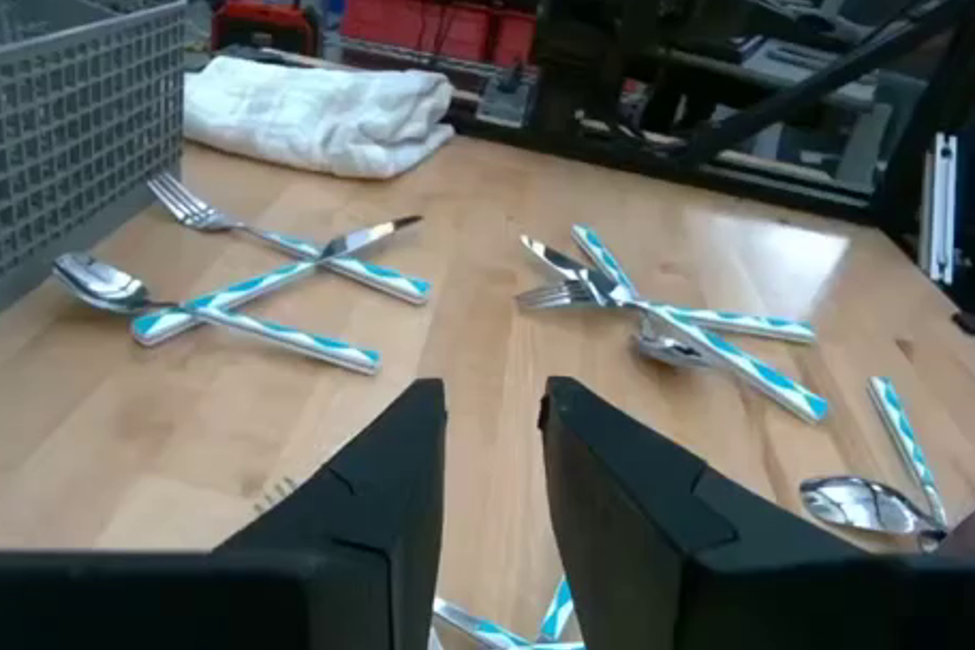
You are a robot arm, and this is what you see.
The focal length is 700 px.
Question: To reach the patterned handle at (x=884, y=390), which way would the fork at (x=199, y=217) need to slide across the image, right or left?
Answer: right

Question: Is my hand over to the right of the teal-and-white handled utensil at (x=736, y=323)?
Answer: no

Question: Direction in the image for moving the teal-and-white handled utensil at (x=736, y=323) to the fork at (x=199, y=217)? Answer up or down.
Answer: up

Question: Quick one: in the image, is the fork at (x=199, y=217) down or up from the patterned handle at (x=884, y=390)?
Answer: up

